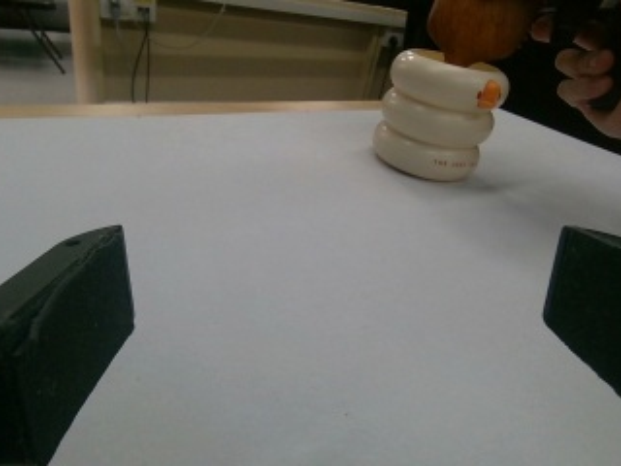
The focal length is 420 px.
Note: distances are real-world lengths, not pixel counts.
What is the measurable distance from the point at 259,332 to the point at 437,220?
189 mm

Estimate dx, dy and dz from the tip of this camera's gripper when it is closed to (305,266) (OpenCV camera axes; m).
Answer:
(-0.008, 0.018, 0.135)

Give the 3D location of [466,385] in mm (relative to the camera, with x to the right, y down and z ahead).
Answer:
(71, 69, 194)

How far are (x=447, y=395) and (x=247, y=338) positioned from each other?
92 millimetres

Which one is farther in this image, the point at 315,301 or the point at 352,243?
the point at 352,243

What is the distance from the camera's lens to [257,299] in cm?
21.5

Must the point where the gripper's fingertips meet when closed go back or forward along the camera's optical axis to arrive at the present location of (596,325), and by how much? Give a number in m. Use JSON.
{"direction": "back", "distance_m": 0.027}

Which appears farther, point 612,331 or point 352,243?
point 352,243

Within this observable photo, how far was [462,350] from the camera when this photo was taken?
0.213 meters

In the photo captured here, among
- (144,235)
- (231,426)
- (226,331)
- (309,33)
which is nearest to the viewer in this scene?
(231,426)

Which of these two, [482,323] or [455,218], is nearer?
[482,323]

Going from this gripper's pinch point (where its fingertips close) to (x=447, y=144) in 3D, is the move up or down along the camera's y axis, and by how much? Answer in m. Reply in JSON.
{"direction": "up", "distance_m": 0.079}

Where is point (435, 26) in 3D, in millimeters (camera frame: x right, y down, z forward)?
(113, -187, 385)

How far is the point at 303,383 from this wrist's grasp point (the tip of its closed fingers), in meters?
0.090

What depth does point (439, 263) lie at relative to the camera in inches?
10.99

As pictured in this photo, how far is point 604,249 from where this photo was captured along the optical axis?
8.3cm

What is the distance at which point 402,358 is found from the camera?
0.659 ft

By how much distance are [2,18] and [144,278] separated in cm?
353.2

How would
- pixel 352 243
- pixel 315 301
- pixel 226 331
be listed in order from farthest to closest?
1. pixel 352 243
2. pixel 315 301
3. pixel 226 331

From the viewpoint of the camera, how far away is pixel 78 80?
5.251ft

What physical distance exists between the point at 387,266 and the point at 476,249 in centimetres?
8.2

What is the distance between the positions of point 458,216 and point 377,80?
1896mm

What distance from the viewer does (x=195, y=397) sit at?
0.161m

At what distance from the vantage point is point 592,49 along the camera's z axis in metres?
0.334

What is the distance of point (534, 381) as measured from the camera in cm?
20.5

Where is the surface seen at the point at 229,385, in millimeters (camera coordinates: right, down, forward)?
(-33, 62, 169)
